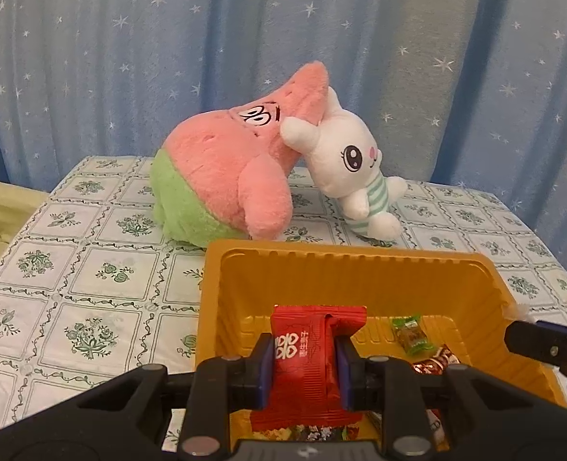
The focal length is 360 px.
Question: Camera distance of the spot at <150, 32>? Use a full sentence.
Answer: The distance between the lens and the spot at <150, 32> is 0.626 meters.

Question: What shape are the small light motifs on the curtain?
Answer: Star-shaped

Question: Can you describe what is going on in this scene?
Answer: A black gripper is holding a red packet over a yellow-orange bin that has some wrapped items in it. Two plush toys, one pink and green and one white, lean together behind the bin on a table with a patterned cloth. A blue curtain hangs in the background.

Question: How much distance separates the camera from the white bunny plush at <355, 167>? Use a full sentence.
Answer: From the viewpoint of this photo, the white bunny plush at <355, 167> is 0.387 meters away.

Question: Camera distance of the orange tray at <476, 278>? Tell me briefly.
Answer: The depth of the orange tray at <476, 278> is 0.318 meters.

Question: Compare the depth of the pink plush at <230, 161> and the point at <311, 370>. Which is farther? Use a full sentence.
Answer: In terms of distance to the camera, between the pink plush at <230, 161> and the point at <311, 370> the larger belongs to the pink plush.

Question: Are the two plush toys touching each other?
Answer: Yes, they are.

